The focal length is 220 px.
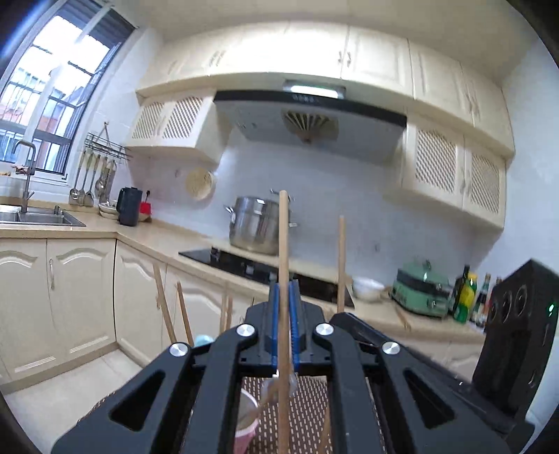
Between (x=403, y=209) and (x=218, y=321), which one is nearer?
(x=218, y=321)

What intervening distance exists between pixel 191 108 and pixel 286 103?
0.70 metres

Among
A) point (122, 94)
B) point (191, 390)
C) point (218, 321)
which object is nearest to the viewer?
point (191, 390)

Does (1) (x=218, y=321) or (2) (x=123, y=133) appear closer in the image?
(1) (x=218, y=321)

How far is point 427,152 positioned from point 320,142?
0.64 metres

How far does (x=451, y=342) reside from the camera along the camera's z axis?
57.0cm

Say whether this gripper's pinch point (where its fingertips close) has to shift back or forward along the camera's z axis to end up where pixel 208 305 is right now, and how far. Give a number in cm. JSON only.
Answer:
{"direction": "forward", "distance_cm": 64.0}

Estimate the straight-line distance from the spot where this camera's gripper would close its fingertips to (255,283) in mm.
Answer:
681

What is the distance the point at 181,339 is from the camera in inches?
31.56

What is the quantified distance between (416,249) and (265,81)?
1318 mm

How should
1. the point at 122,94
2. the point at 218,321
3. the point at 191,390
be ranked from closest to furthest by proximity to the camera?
1. the point at 191,390
2. the point at 218,321
3. the point at 122,94

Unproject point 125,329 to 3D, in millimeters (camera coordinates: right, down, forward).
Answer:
(-894, 547, 898)

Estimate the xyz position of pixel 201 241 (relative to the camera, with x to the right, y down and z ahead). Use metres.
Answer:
(-0.495, 0.044, 1.262)

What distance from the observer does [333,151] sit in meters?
1.23

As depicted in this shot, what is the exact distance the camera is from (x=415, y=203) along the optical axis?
103.5 cm

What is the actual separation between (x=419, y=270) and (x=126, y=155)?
2.06m

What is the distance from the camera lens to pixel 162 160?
149.9 centimetres

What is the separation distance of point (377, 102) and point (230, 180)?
102.3 cm

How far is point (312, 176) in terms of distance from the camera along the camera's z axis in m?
1.27

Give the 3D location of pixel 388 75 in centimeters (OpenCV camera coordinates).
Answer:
(53.3, -79.2, 75.7)

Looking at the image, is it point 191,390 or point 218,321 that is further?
point 218,321

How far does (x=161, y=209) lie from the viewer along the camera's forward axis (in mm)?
1498

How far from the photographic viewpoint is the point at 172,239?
1.12 meters

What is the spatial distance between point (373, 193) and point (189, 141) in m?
1.13

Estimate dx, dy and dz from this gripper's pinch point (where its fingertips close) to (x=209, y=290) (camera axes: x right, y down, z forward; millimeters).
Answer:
(-274, 181, 638)

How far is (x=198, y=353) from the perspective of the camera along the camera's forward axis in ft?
0.23

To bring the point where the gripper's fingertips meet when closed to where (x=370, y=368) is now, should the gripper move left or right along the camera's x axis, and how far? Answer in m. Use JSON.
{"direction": "right", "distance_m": 0.034}
